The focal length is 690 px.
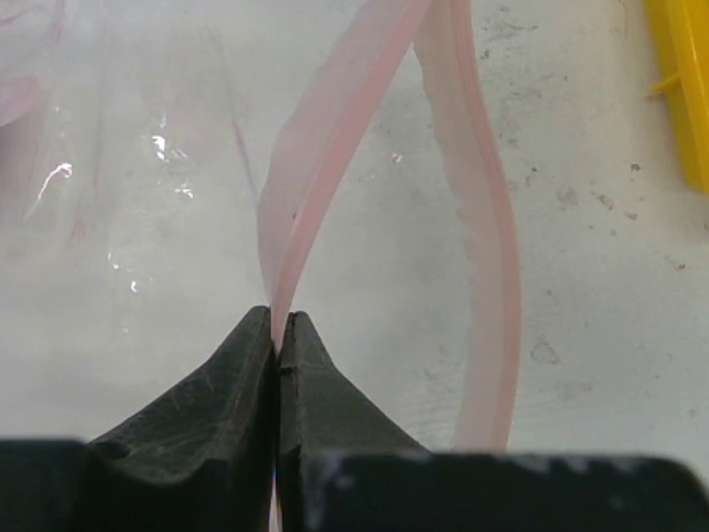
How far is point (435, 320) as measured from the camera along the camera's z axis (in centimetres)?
33.1

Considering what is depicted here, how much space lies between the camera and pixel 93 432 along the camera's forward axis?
0.34 meters

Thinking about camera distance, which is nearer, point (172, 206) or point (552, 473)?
point (552, 473)

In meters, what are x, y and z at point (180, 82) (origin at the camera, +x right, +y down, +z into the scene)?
(-0.086, -0.091, 0.331)

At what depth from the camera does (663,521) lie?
0.03 m

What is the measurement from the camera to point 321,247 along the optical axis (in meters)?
0.33

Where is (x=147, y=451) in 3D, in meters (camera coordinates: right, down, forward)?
(-0.022, 0.020, 0.073)

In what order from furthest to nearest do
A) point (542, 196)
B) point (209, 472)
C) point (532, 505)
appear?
point (542, 196) → point (209, 472) → point (532, 505)

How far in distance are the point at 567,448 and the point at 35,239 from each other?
27.7 centimetres

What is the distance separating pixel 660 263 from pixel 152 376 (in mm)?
247

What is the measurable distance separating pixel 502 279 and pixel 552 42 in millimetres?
113

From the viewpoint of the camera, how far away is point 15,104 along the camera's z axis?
1.073 feet

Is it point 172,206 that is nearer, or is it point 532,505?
point 532,505

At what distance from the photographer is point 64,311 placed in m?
0.34

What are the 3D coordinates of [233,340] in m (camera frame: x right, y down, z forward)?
(-0.022, 0.013, 0.122)

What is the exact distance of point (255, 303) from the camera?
334 millimetres

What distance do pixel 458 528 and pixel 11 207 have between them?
0.35 metres

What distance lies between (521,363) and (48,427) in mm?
235

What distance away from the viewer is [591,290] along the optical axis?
1.074 ft

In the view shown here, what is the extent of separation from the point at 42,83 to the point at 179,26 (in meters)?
0.08

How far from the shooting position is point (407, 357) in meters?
0.33

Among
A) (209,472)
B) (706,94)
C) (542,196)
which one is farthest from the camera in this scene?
(542,196)

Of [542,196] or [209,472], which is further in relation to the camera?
[542,196]
